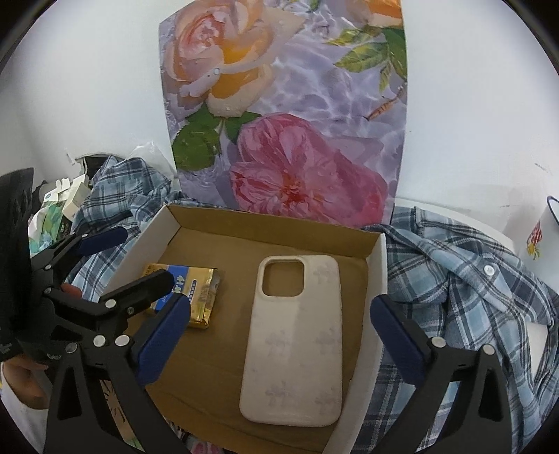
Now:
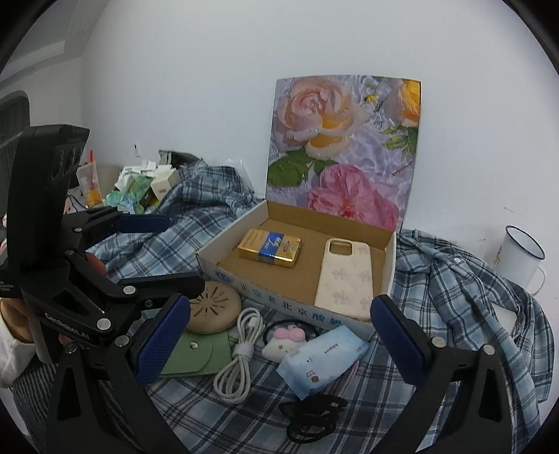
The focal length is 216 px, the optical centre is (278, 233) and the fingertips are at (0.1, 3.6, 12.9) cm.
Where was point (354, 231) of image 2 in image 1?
[307, 237]
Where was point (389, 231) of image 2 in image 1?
[371, 228]
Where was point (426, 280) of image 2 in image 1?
[441, 320]
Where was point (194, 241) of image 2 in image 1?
[100, 288]
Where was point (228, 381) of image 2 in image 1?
out of view
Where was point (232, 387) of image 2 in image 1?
out of view
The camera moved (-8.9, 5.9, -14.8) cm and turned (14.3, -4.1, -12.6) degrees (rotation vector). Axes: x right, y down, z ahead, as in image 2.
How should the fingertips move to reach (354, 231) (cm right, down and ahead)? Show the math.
Same point in image 1: (307, 237)
Lens distortion: small
Corrected for the turn = (307, 237) rotated by (-14.3, 4.1, 12.6) degrees = (317, 301)
Disparity in y = 301 − 231 = 70 px
Pixels from centre = 301 − 233 = 68 px
Depth = (focal length × move down − pixels from centre × move ahead) ÷ disparity = (216 × 5.9 − 68 × (-14.8)) ÷ 70 = (1274.4 − (-1006.4)) ÷ 70 = 2280.8 ÷ 70 = 32.6 cm
Right of the camera ≈ 12.1 cm
Down from the camera ≈ -0.3 cm
From the fingertips = (right, down, depth) − fingertips = (12.1, -0.3, 32.6) − (0.1, 3.6, 12.9) = (12.0, -3.9, 19.7) cm
Would closing now pinch that exact spot? no
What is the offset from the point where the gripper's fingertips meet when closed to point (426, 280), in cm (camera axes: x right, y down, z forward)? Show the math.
Same point in image 1: (441, 320)
Lens distortion: too large to triangulate
Estimated depth ≈ 23.7 cm
Right of the camera ≈ 20.2 cm
Down from the camera ≈ 6.3 cm
From the fingertips = (right, down, depth) − fingertips = (20.2, 6.3, 23.7) − (0.1, 3.6, 12.9) = (20.1, 2.7, 10.8) cm
Would closing now pinch that exact spot? no
